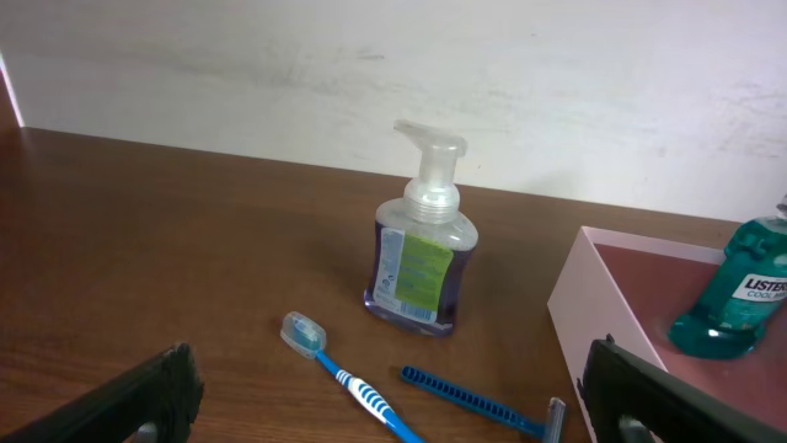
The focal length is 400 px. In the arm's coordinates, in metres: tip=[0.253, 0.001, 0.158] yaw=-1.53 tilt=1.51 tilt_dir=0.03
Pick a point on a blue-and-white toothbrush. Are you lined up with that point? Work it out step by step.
Blue-and-white toothbrush: pixel (301, 331)
Where the gripper would land if lowered vertically: below the image
Error right in the image ≈ -0.050 m
Error up in the image ≈ 0.155 m
Image right, in the arm's axes = (cos(yaw), sin(yaw)) = (cos(-1.53), sin(-1.53)) = (0.041, -0.999)
Image up, in the arm's axes = (-sin(yaw), cos(yaw)) = (0.999, 0.041)
Move = error right × image right + error up × image up = -0.050 × (0.041, -0.999) + 0.155 × (0.999, 0.041) = (0.153, 0.056) m
Target = tip + move = (0.253, 0.001) + (0.153, 0.056) = (0.406, 0.057) m
Length of the move = √(0.153² + 0.056²) = 0.163 m
Lined up (within 0.02 m)? 0.163 ≥ 0.02, so no
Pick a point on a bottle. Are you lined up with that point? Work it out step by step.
Bottle: pixel (424, 233)
Where the gripper would land if lowered vertically: below the image
Error right in the image ≈ 0.032 m
Error up in the image ≈ 0.184 m
Image right, in the arm's axes = (cos(yaw), sin(yaw)) = (cos(-1.53), sin(-1.53)) = (0.041, -0.999)
Image up, in the arm's axes = (-sin(yaw), cos(yaw)) = (0.999, 0.041)
Move = error right × image right + error up × image up = 0.032 × (0.041, -0.999) + 0.184 × (0.999, 0.041) = (0.185, -0.024) m
Target = tip + move = (0.253, 0.001) + (0.185, -0.024) = (0.438, -0.023) m
Length of the move = √(0.185² + (-0.024)²) = 0.187 m
Lined up (within 0.02 m)? 0.187 ≥ 0.02, so no
